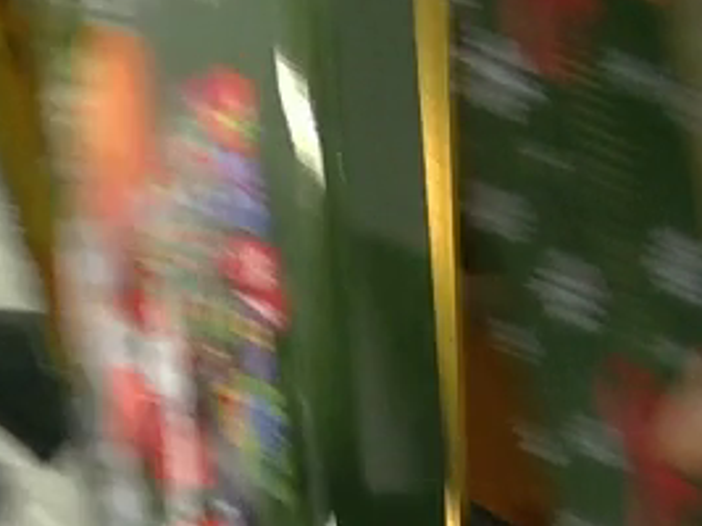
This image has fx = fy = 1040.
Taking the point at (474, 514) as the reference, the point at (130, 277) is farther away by 0.060 m.
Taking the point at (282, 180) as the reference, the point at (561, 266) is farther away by 0.037 m.
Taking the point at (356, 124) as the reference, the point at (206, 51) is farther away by 0.023 m.
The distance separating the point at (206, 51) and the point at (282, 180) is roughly 0.026 m.
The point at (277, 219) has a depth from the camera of 0.125 m.
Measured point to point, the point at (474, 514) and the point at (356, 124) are 0.052 m apart.
